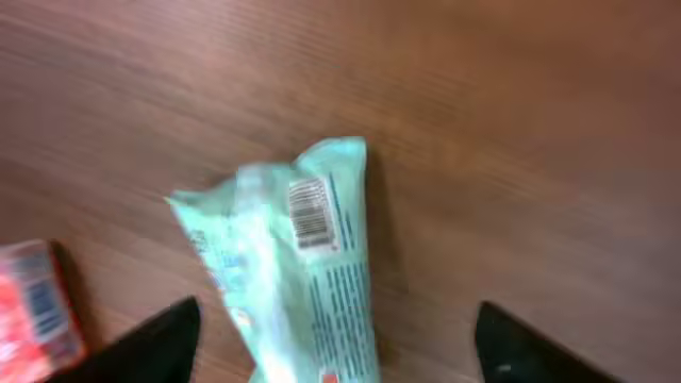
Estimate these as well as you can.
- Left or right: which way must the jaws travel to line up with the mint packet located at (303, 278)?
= left
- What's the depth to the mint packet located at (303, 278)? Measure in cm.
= 11.4
